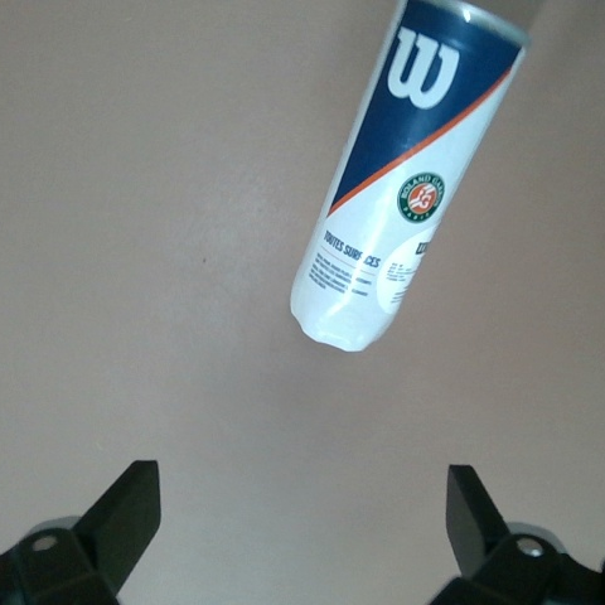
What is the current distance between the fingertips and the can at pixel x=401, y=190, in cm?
17.5 centimetres

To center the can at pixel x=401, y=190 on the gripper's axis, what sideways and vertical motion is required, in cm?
right: 4.7 centimetres / up: 11.8 centimetres

